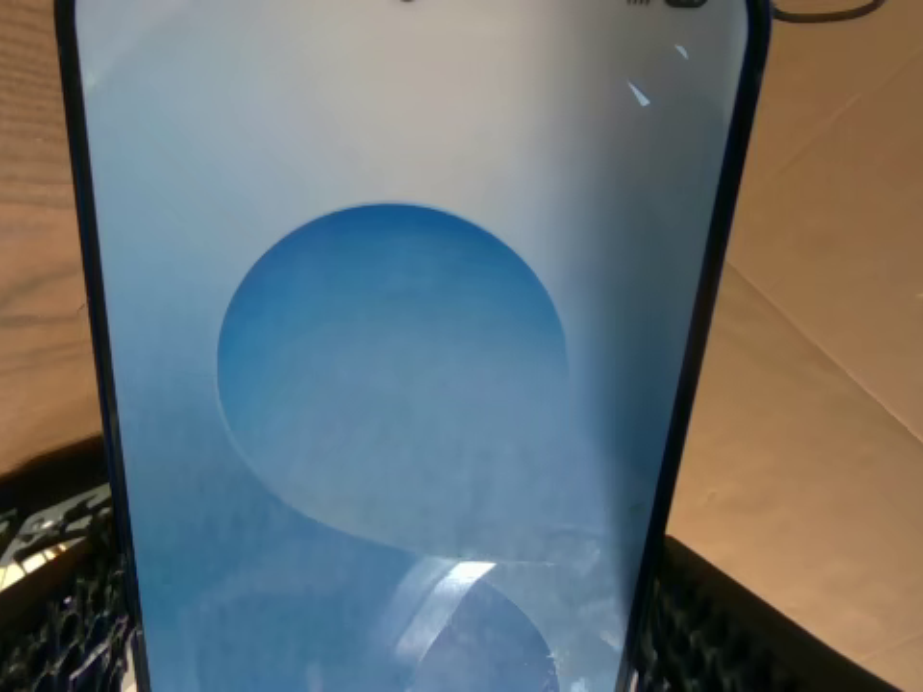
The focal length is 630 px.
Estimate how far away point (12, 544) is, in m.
0.37
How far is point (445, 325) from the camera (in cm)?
7.4
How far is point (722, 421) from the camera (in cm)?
77.7
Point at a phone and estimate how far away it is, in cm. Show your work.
Pixel: (408, 185)
Edges: (97, 346), (702, 346)
Size in the image = 702 - 97 = 605 px
True size ≈ 7.3 cm
Depth = focal length * true size / size in the image = 630 * 7.3 / 605 = 7.6 cm
